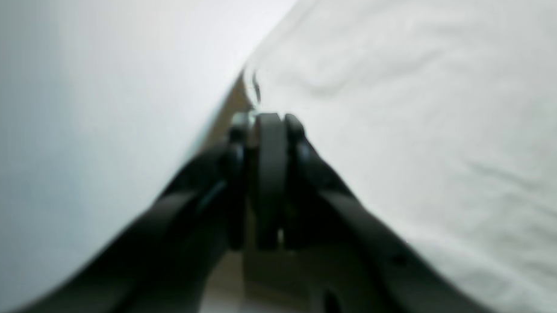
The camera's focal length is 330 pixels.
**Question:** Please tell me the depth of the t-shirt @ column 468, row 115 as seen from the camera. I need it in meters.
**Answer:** 0.260

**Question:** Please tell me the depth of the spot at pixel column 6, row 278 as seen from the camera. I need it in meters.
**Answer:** 0.168

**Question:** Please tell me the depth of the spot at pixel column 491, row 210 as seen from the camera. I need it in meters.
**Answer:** 0.250

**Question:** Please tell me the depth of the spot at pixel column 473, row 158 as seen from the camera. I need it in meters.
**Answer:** 0.254

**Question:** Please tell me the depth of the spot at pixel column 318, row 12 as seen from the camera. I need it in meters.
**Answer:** 0.246

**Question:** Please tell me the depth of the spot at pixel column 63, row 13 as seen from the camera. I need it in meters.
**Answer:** 0.201

